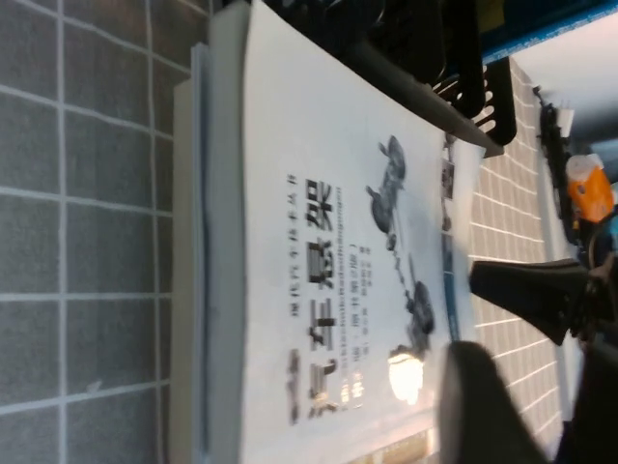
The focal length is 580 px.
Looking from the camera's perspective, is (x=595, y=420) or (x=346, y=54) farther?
(x=346, y=54)

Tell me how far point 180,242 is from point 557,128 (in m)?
0.98

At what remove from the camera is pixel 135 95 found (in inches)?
11.71

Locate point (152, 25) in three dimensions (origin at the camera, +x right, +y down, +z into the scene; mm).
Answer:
(-82, -115, 315)

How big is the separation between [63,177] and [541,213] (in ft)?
2.96

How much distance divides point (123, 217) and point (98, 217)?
0.041 ft

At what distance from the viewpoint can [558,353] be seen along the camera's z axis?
0.94m

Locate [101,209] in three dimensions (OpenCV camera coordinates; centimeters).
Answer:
(-9.4, -1.4, 27.0)

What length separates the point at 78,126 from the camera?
27.0 centimetres

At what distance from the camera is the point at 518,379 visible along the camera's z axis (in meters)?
0.75

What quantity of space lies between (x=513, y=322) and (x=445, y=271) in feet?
1.30

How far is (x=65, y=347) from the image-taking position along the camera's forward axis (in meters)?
0.24

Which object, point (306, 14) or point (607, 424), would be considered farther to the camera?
point (306, 14)

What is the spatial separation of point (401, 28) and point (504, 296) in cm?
20.4

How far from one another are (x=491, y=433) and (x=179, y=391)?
0.22m

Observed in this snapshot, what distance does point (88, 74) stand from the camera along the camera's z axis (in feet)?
0.91

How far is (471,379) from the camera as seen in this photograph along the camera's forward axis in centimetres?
9.4

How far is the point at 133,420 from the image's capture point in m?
0.26

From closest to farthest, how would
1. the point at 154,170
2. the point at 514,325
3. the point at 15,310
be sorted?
the point at 15,310 < the point at 154,170 < the point at 514,325

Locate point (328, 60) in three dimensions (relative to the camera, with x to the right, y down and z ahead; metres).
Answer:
(0.012, -0.094, 0.305)

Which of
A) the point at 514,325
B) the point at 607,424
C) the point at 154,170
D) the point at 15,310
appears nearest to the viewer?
the point at 607,424

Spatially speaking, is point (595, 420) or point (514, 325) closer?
point (595, 420)

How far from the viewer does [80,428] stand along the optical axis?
0.24 metres
